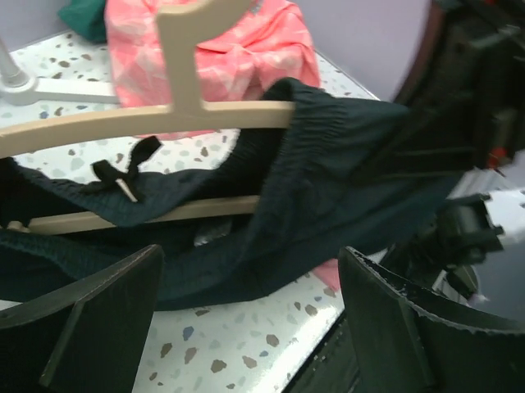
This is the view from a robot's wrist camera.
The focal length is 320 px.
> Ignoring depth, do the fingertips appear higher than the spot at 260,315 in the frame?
Yes.
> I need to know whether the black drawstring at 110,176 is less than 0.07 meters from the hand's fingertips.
No.
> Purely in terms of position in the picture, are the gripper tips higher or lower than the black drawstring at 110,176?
Lower.
